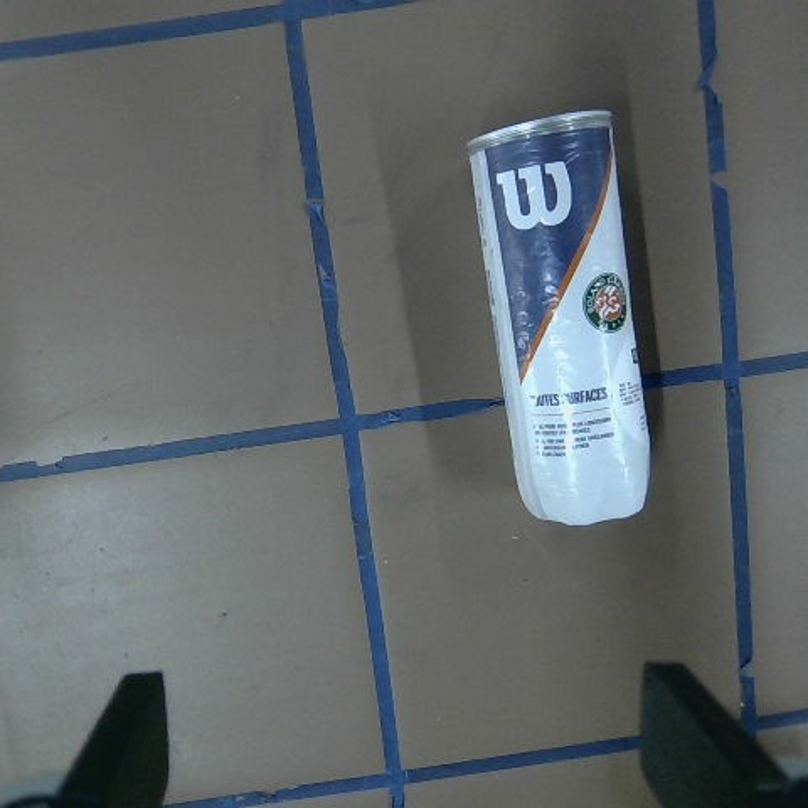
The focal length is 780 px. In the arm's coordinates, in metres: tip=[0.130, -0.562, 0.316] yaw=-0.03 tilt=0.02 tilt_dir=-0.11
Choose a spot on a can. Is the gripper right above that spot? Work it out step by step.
Can: pixel (544, 175)
Where the gripper would land: (349, 449)
Gap right in the picture ≈ 0.099 m
Gap up in the picture ≈ 0.149 m
Picture right, in the arm's axes = (cos(yaw), sin(yaw)) = (cos(-0.03), sin(-0.03)) = (1.000, -0.030)
Picture up, in the arm's axes = (-sin(yaw), cos(yaw)) = (0.030, 1.000)
Move = gap right · picture right + gap up · picture up = 0.099 · (1.000, -0.030) + 0.149 · (0.030, 1.000) = (0.103, 0.146) m
Goal = tip + move = (0.130, -0.562) + (0.103, 0.146) = (0.233, -0.416) m
Distance to move = √(0.103² + 0.146²) = 0.179 m
Lined up (within 0.02 m)? 0.179 ≥ 0.02, so no
